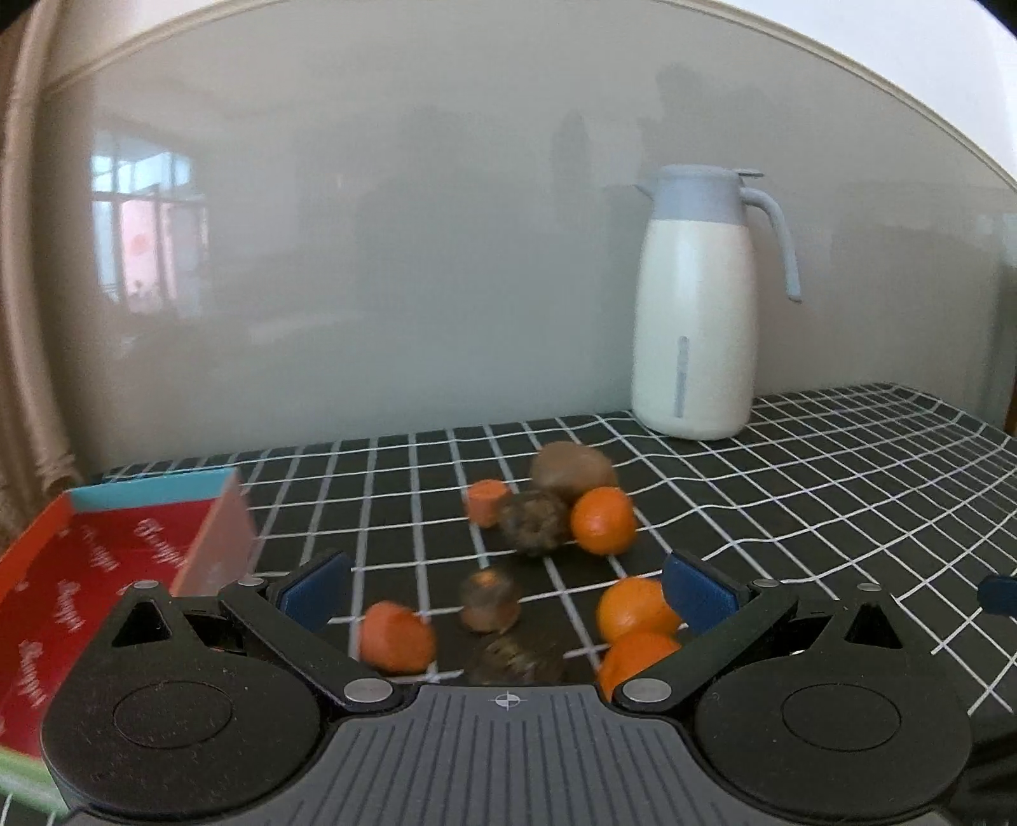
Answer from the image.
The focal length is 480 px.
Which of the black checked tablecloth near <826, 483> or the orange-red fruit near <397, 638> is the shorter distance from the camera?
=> The orange-red fruit is the nearer one.
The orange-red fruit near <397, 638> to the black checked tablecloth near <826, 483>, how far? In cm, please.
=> Just about 36.2 centimetres.
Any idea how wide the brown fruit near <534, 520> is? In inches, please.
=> Somewhere near 1.7 inches.
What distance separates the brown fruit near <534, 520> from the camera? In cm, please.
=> 28.3 centimetres, roughly.
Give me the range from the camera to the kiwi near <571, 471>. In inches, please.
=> Roughly 12.5 inches from the viewpoint.
